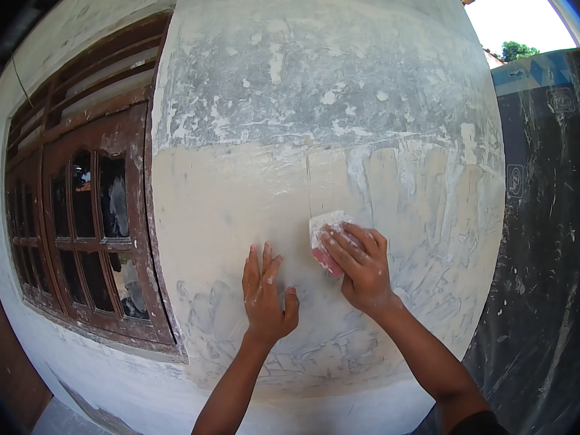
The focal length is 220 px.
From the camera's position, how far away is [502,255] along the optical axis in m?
0.429

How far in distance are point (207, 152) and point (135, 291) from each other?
1.340 feet

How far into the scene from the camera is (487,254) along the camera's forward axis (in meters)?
0.441

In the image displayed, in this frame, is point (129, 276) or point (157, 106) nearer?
point (157, 106)

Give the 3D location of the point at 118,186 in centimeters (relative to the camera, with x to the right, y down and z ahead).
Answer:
(-41.1, -7.7, 41.1)

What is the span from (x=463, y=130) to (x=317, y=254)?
46.8 cm

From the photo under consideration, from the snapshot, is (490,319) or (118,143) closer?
(118,143)

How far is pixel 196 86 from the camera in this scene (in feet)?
1.134

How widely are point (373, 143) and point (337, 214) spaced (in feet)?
0.527

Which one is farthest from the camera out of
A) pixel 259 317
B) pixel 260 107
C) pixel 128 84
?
pixel 128 84

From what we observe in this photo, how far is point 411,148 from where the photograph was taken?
39.1cm

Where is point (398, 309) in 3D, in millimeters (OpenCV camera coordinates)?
(169, 144, 296)

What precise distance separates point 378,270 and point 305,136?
10.07 inches

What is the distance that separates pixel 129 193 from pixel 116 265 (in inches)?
7.89

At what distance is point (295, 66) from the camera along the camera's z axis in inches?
13.87

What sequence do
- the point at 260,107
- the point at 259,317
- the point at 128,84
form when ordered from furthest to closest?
the point at 128,84
the point at 260,107
the point at 259,317

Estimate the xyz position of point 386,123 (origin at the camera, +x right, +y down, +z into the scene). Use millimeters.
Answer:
(187, -186, 380)

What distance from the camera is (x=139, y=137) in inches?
15.23

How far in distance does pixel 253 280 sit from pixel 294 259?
9.3 cm

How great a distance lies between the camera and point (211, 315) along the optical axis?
0.420 metres

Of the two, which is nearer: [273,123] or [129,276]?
[273,123]

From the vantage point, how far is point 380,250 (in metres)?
0.312

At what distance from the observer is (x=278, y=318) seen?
0.329 meters
